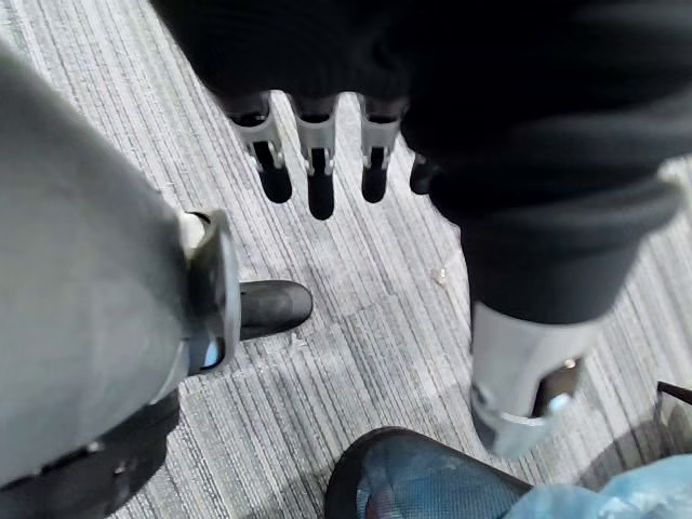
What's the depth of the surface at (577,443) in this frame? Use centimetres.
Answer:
53.2 cm
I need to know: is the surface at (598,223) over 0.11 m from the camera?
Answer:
No
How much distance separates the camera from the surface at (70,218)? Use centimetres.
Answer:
6.0 cm
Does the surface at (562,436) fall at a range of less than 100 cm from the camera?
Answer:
Yes
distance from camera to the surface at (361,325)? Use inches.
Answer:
18.2 in
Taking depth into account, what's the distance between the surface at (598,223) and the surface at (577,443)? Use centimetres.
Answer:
65.2 cm
